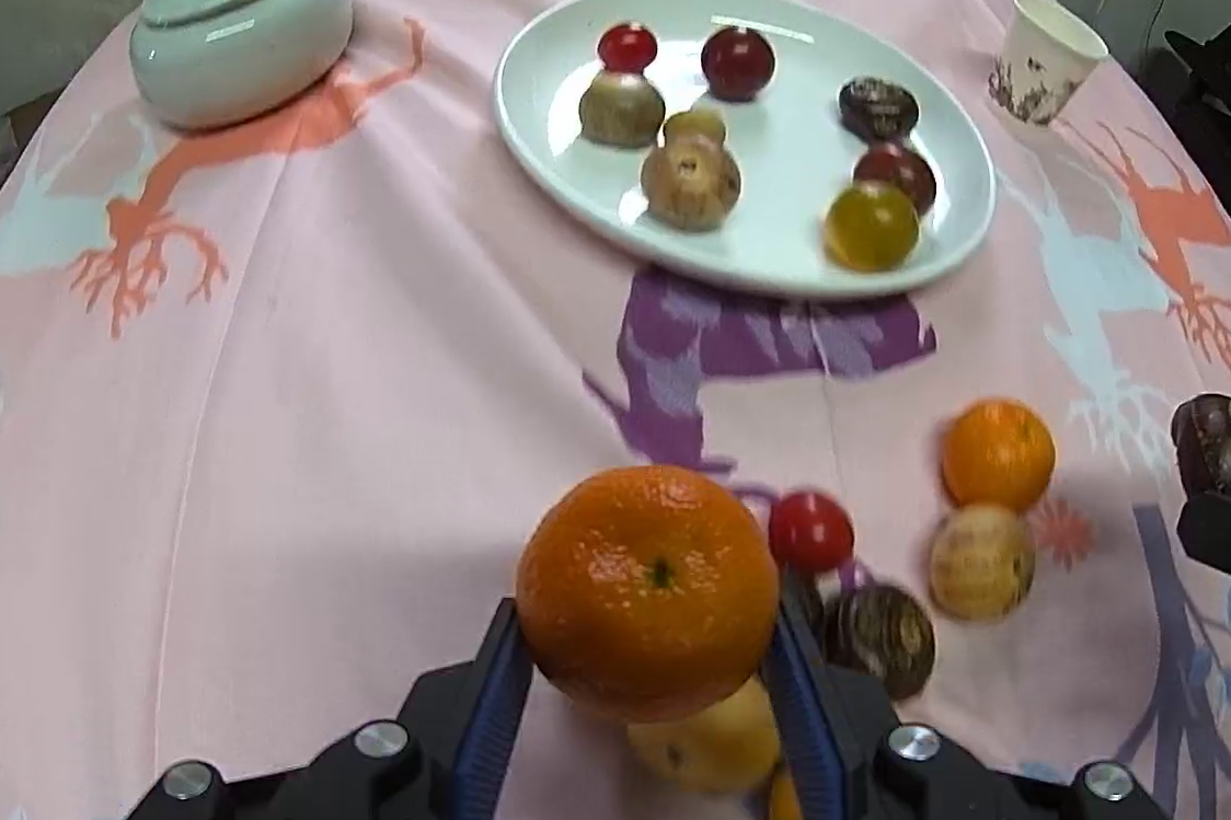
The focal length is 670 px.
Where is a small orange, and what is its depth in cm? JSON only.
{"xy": [647, 579], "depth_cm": 9.9}
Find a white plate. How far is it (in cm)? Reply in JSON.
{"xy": [794, 149], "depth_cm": 32.1}
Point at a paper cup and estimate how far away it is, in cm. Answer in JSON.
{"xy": [1056, 50], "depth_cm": 30.6}
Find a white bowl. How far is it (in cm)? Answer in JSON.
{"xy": [252, 16], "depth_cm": 25.0}
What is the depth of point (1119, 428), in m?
0.273
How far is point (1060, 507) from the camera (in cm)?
25.2
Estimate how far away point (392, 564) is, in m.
0.212
